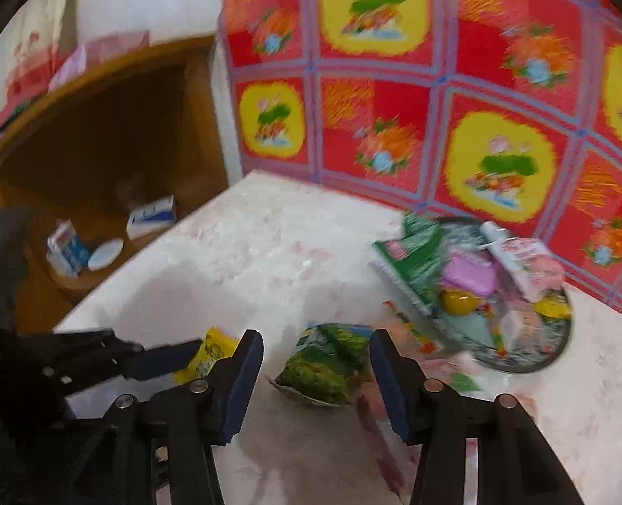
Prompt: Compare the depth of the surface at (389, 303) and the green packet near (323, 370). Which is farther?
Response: the surface at (389, 303)

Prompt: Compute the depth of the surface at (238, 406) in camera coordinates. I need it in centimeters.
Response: 7.3 cm

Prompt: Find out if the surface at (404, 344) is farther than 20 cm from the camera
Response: no

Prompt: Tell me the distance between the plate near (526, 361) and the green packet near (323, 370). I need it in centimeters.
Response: 14.1 cm

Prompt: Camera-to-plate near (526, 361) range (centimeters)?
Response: 12.1 cm

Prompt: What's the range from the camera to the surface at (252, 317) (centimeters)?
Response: 18.5 cm

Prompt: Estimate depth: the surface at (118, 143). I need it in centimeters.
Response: 47.0 cm

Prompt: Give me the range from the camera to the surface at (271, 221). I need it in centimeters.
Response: 27.4 cm

